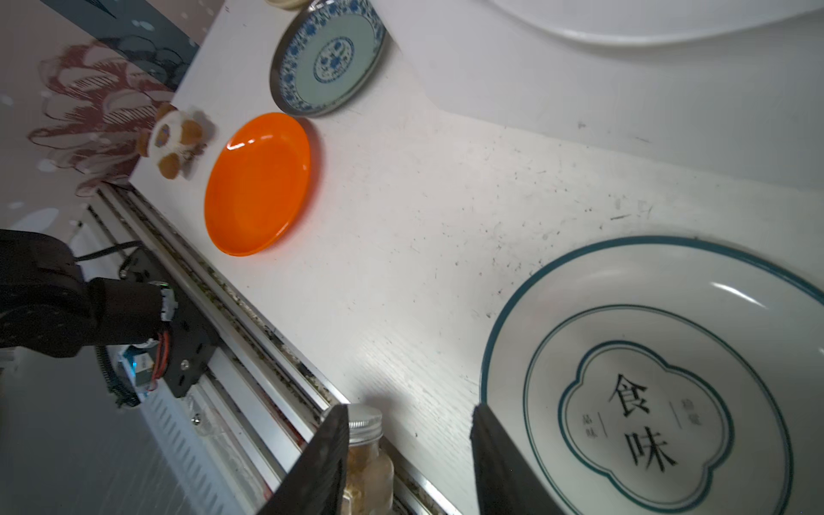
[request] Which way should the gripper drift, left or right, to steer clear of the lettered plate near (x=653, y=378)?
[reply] Left
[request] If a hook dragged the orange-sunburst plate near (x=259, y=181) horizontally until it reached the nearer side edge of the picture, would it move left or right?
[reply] Left
